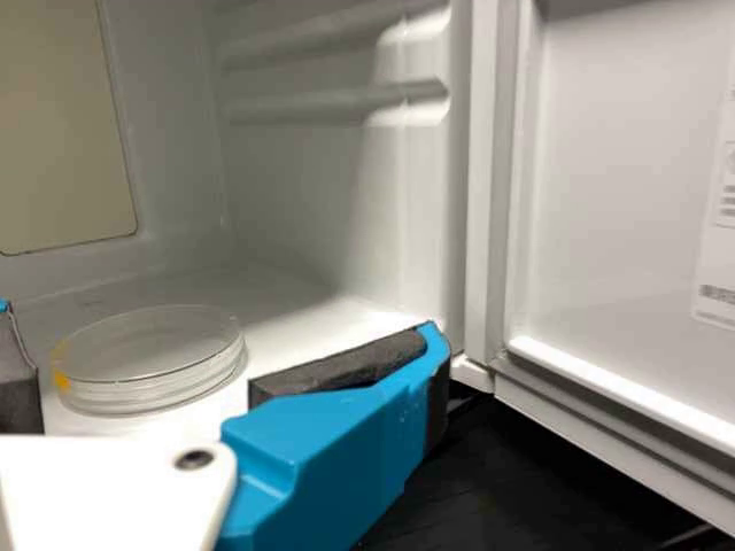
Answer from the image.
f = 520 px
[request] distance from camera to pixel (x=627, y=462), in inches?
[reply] 9 in.
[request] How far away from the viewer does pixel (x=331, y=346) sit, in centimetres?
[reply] 30 cm.
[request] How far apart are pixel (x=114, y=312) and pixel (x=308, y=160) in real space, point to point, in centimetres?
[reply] 17 cm.
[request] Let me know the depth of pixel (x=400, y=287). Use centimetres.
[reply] 32 cm.
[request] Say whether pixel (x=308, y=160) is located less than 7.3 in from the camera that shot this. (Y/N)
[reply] N.
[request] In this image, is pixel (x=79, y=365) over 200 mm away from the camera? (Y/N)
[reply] Y.
